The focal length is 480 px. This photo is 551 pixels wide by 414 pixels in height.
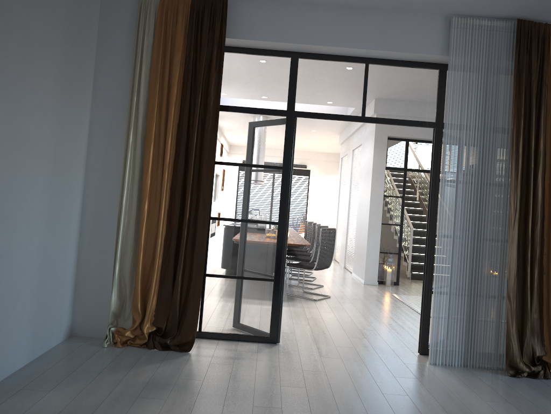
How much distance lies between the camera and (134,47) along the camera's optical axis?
4.19m

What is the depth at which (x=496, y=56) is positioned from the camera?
4.20m

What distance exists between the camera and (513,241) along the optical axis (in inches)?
158

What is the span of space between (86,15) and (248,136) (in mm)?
1686

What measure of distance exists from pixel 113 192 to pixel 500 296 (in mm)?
3485

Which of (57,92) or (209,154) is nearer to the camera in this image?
(57,92)

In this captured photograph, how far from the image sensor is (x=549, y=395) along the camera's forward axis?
358 centimetres

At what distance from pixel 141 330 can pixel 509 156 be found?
11.5 ft

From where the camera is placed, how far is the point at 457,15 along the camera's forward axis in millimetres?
4258

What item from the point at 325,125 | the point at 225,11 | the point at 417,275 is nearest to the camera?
the point at 225,11

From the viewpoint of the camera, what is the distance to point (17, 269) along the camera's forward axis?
3162mm

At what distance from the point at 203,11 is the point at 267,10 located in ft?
1.87

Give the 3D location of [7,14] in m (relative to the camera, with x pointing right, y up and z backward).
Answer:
(-1.59, 1.06, -2.83)

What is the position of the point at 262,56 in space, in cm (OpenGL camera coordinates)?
(-12, 128, -445)

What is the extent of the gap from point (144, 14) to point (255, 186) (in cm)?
181

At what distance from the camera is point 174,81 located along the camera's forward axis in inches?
162

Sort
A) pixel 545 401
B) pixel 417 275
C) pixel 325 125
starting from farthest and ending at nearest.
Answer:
pixel 325 125
pixel 417 275
pixel 545 401

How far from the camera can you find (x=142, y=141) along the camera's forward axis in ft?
13.6

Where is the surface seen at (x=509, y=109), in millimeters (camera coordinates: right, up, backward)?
(2068, 747, -4210)

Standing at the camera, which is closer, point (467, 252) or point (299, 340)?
point (467, 252)

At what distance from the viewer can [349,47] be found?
167 inches

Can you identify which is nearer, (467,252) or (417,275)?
(467,252)

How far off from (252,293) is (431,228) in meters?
1.76
